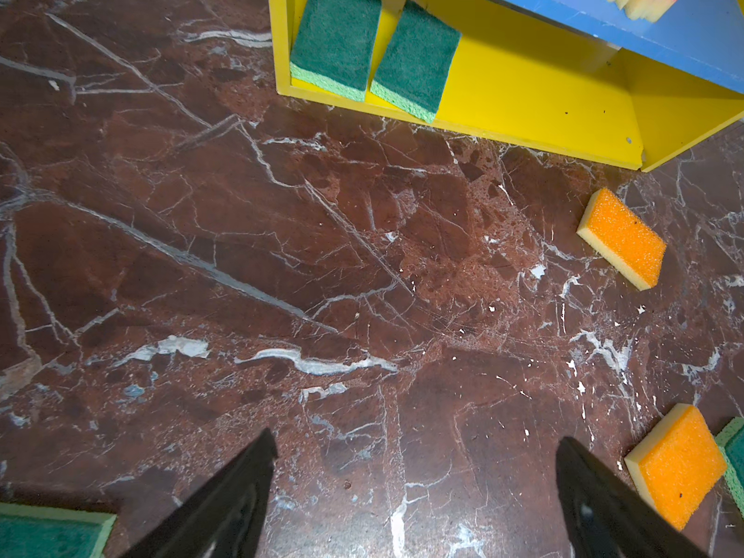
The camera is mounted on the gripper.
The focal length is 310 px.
Q1. Distance the end effector must still advance to draw level with the green-topped sponge at (414, 68)? Use cm. No need to be exact. Just the number.
A1. 32

Q2. Distance the end effector must still advance to draw level with the orange sponge at (674, 463)? Use cm. No need to be exact. Just the number.
A2. 14

Q3. Distance the end effector must still advance to draw level with the blue board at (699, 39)? Use cm. No need to be exact. Just the number.
A3. 31

Q4. How do I reposition the tool tip sideways and up or down so it's aimed at the blue board? Use cm. No need to be exact. Just the number. Count right and down as positive.
A4. 28, -15

